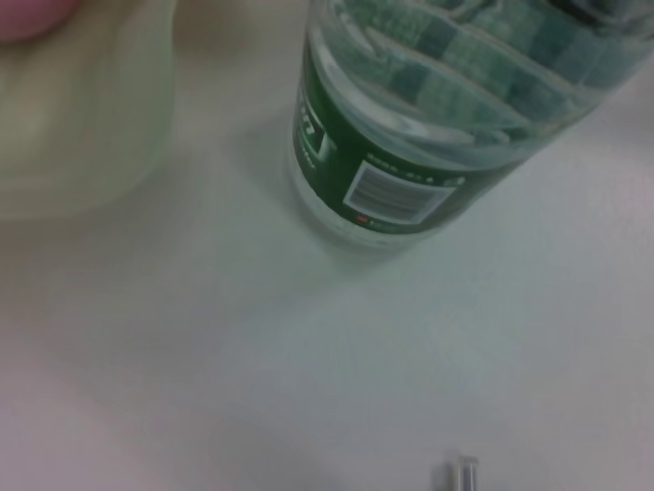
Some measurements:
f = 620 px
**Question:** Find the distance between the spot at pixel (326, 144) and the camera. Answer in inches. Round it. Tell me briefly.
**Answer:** 6 inches from the camera.

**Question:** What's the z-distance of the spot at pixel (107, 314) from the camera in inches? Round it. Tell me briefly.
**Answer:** Depth: 8 inches.

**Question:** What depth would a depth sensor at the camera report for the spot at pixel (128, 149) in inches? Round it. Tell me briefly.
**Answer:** 8 inches, roughly.

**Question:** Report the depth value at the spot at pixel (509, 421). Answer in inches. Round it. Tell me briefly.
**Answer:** Somewhere near 8 inches.

